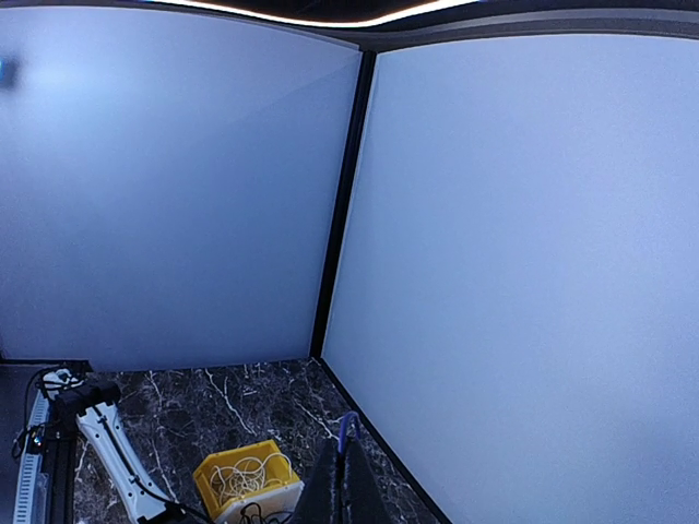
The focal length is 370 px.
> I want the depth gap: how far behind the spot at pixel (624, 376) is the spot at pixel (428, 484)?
Approx. 34.0cm.
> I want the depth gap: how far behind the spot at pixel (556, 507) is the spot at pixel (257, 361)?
Approx. 70.2cm.
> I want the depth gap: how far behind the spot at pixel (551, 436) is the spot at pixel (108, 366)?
Approx. 43.1cm.
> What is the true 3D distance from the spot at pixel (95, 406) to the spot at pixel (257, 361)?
Approx. 74.4cm.
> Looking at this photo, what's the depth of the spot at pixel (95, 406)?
Approx. 42.2cm.
